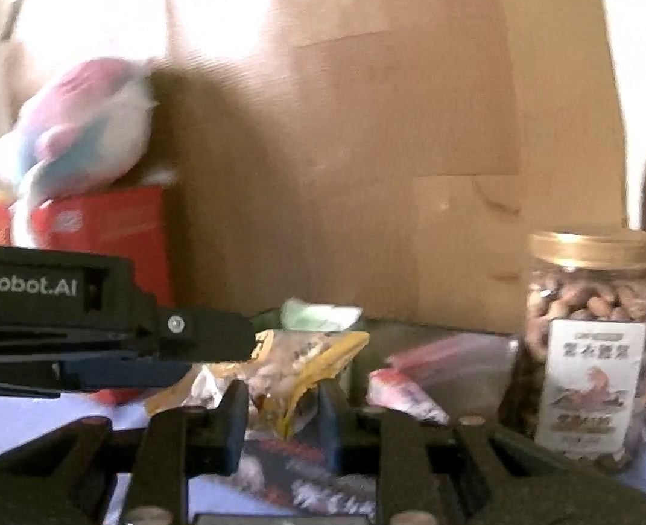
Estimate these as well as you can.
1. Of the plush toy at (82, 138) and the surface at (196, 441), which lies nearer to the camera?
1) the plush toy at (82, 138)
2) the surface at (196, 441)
2
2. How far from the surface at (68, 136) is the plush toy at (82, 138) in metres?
0.014 m
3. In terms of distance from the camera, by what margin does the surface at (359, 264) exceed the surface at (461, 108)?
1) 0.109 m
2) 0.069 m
2
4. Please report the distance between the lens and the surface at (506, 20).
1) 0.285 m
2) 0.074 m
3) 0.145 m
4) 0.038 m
1
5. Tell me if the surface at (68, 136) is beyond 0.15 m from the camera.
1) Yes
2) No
1
